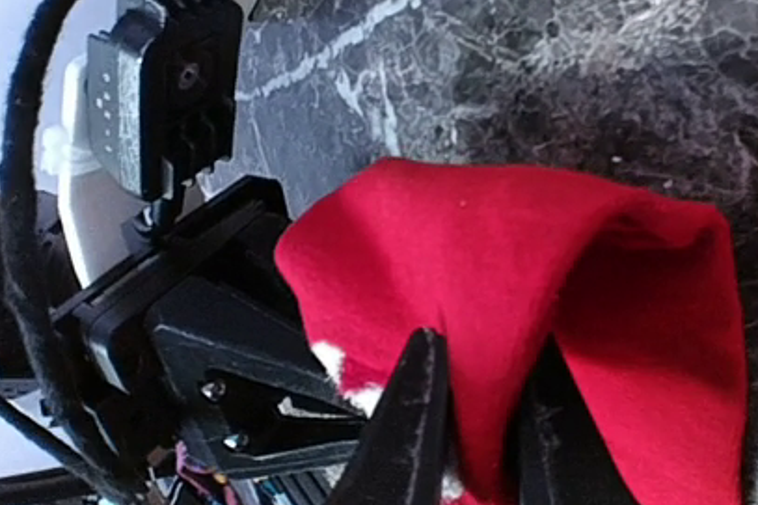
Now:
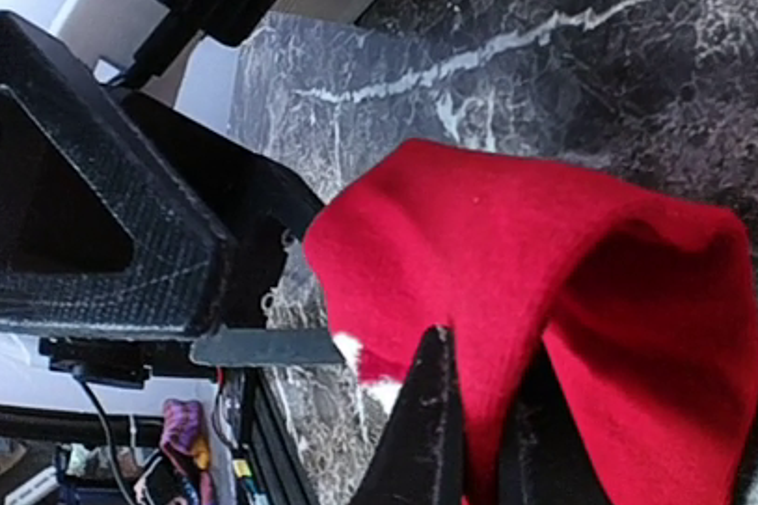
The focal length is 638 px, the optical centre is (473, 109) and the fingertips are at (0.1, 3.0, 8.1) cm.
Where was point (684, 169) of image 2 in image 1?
[564, 103]
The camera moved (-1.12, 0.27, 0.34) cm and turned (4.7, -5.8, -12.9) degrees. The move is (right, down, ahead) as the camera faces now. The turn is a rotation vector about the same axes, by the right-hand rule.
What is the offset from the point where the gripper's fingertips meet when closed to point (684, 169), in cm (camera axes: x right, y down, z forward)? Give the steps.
Same point in image 1: (564, 103)
Lens distortion: too large to triangulate
Estimated depth ≈ 11.4 cm
Right of the camera = (x - centre x) · depth / focal length = (684 - 473) · 11.4 / 638 = 3.8 cm
Down from the camera = (y - centre y) · depth / focal length = (169 - 109) · 11.4 / 638 = 1.1 cm
Offset = (right, down, depth) - fingertips = (3.8, 1.1, 11.4) - (0.1, 3.0, 8.1) = (3.7, -1.9, 3.3) cm
Between the fingers? no
